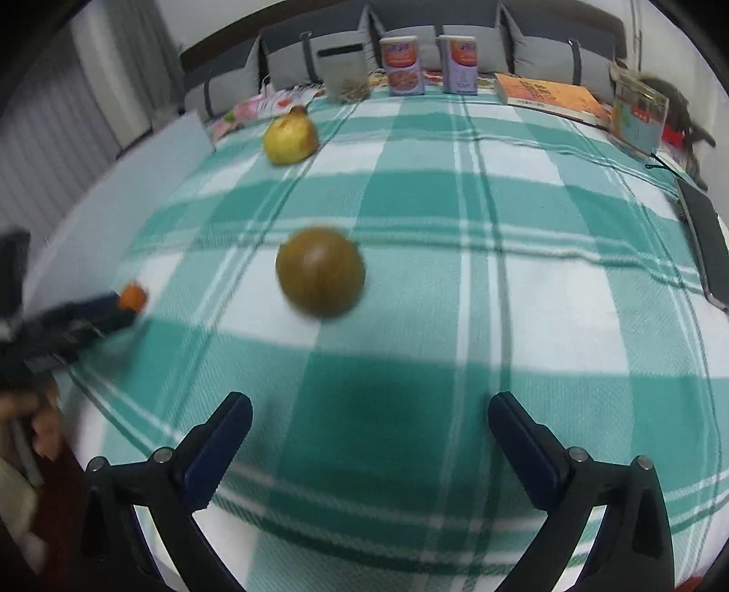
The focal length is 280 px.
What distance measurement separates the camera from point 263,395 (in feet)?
0.45

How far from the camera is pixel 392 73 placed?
13.60 inches

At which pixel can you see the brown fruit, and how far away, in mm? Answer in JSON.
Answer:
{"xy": [320, 278], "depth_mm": 129}

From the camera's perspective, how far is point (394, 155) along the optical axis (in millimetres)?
245

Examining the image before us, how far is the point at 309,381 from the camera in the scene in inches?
5.36

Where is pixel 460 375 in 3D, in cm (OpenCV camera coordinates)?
(4.3, 3.0, 12.4)

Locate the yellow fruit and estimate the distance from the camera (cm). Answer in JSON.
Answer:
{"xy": [291, 136], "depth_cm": 24.4}

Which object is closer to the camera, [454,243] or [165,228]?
[454,243]

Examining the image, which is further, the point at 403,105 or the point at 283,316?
the point at 403,105

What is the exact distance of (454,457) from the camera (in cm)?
10.5

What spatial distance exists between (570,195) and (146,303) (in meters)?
0.39

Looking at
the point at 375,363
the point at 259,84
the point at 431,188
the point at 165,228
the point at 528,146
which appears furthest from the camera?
the point at 259,84

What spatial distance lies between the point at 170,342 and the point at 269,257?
0.325 ft

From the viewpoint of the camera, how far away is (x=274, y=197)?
24.0cm

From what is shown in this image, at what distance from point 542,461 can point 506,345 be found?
2.89 inches

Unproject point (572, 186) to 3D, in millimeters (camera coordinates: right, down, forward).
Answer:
(186, -115, 186)

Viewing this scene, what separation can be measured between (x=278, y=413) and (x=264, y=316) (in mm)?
62

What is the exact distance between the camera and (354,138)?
0.942 ft

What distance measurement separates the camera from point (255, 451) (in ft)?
0.39

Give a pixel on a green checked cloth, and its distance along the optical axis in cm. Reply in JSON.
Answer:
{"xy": [455, 319], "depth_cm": 14.1}
